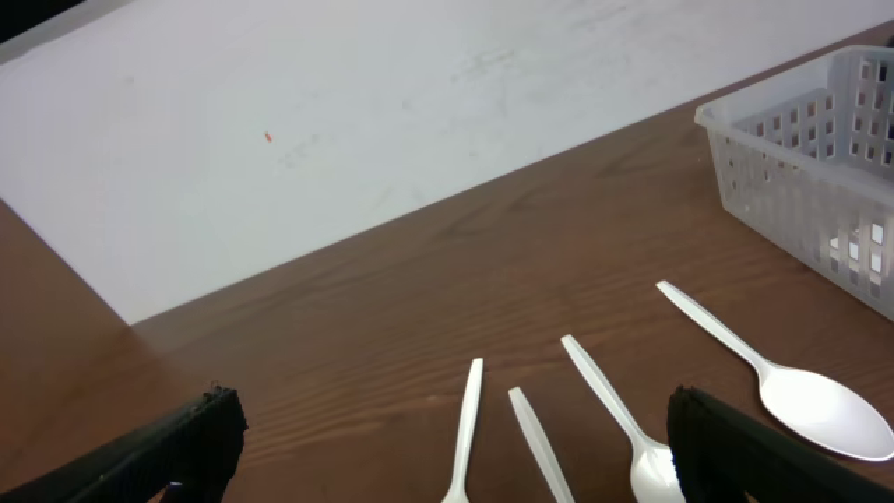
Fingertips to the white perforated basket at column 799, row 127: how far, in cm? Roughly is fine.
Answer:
40
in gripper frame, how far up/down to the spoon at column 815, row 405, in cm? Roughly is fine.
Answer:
9 down
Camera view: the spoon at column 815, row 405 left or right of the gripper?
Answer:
right
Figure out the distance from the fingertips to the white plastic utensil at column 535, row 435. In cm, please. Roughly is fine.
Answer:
20
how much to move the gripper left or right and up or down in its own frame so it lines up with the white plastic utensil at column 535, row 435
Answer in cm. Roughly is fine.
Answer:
5 right, 15 down
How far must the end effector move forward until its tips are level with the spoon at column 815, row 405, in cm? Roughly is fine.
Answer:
9
